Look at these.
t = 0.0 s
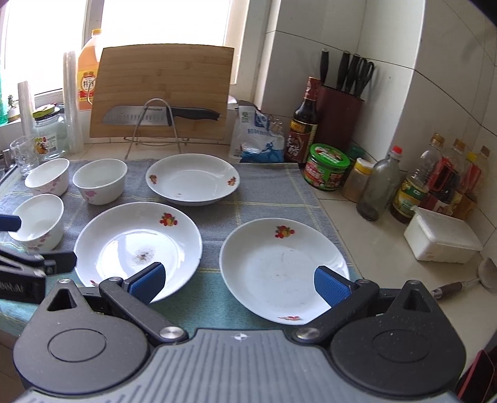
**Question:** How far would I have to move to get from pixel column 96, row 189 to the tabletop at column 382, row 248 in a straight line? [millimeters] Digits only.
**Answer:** 538

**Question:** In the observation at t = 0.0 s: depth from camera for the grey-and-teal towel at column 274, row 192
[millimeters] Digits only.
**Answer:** 485

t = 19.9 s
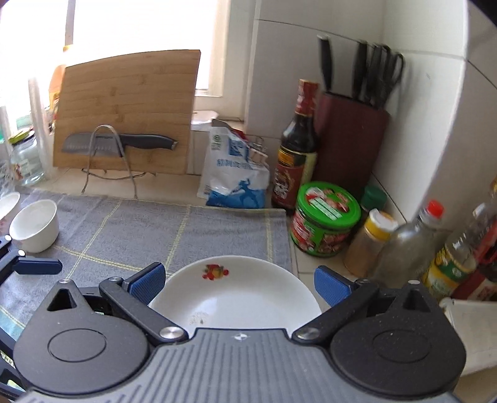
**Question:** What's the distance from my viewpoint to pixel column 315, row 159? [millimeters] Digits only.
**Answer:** 370

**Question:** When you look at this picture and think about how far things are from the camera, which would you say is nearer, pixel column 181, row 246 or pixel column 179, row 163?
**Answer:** pixel column 181, row 246

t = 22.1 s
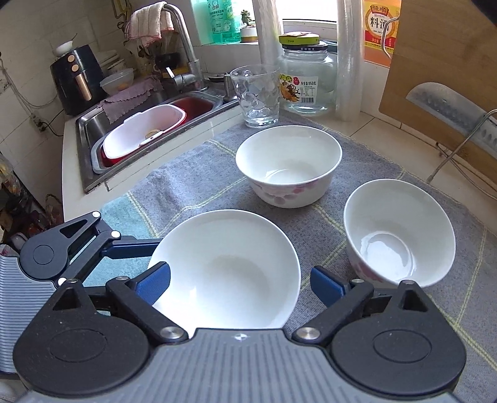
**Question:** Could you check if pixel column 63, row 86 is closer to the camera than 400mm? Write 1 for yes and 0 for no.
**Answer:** 0

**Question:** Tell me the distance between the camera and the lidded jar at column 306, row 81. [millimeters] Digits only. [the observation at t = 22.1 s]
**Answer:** 330

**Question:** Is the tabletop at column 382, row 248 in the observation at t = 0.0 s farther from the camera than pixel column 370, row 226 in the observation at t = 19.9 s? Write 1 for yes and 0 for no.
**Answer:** 1

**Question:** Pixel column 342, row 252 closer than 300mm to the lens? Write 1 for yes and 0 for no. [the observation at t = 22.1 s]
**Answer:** 1

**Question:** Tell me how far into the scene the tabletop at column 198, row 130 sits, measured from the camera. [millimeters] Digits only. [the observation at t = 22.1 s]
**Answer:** 403

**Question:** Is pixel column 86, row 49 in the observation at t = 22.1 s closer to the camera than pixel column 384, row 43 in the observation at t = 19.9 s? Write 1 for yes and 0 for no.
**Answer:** 0

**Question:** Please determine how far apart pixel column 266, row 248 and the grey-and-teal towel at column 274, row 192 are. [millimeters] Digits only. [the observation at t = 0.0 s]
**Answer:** 172

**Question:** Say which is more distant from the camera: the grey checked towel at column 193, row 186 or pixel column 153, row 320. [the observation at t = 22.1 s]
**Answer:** grey checked towel at column 193, row 186

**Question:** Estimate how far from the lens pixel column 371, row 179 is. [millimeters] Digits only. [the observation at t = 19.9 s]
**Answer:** 382

